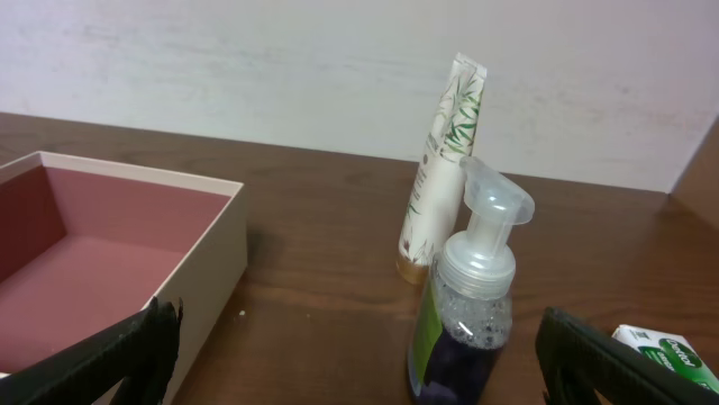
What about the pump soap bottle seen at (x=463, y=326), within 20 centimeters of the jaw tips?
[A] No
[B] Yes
B
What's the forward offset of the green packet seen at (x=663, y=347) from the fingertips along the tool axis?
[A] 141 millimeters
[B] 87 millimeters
A
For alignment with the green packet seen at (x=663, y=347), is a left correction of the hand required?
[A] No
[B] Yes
A
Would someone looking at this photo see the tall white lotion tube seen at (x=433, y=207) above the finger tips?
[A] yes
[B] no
A
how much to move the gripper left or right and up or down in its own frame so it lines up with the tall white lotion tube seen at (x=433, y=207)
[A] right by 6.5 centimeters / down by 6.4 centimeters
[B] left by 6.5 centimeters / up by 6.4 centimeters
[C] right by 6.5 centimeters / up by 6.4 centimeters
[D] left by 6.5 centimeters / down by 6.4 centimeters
A
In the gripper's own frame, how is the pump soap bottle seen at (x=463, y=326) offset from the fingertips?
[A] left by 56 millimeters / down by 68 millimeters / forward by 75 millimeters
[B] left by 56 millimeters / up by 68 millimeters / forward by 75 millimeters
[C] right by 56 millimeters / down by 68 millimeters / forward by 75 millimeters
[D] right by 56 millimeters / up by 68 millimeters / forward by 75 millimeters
C
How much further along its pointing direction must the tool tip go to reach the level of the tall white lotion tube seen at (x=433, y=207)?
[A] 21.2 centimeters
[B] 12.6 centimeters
A
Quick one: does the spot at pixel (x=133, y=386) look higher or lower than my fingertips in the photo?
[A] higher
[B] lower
B
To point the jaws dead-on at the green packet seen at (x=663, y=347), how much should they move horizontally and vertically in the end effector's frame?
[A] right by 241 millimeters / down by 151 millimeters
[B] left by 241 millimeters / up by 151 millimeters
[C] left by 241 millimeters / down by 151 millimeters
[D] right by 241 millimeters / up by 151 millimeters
A
